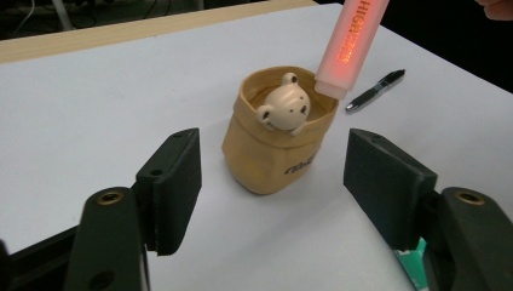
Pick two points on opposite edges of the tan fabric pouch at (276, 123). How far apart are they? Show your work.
Physical span ≈ 10.8 cm
Edges: (246, 188), (303, 68)
Apparent span = sqrt((303 - 246)^2 + (188 - 68)^2) = 133 px
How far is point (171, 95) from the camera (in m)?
0.291
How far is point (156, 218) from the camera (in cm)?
7.3
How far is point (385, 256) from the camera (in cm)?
20.1
